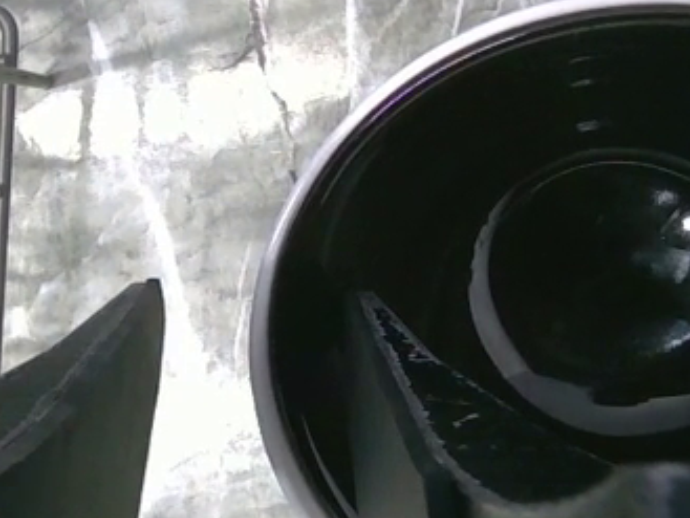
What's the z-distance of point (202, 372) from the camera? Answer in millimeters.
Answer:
Its depth is about 213 millimeters.
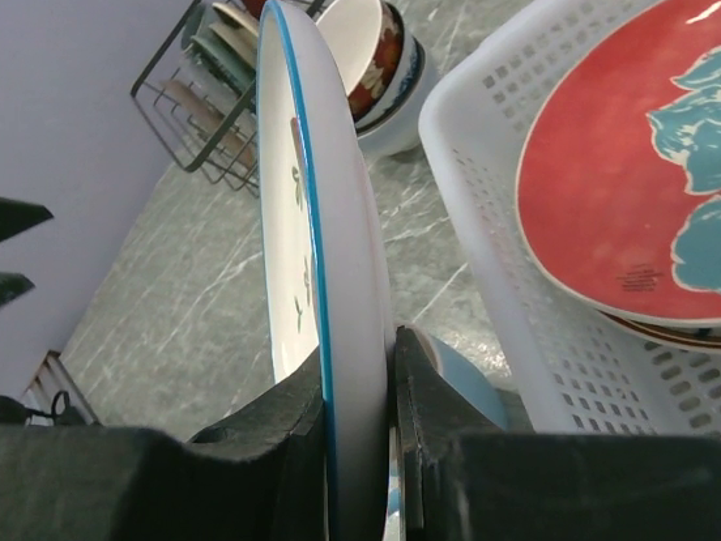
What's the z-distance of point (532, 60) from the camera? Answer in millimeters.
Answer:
Its depth is about 332 millimeters.
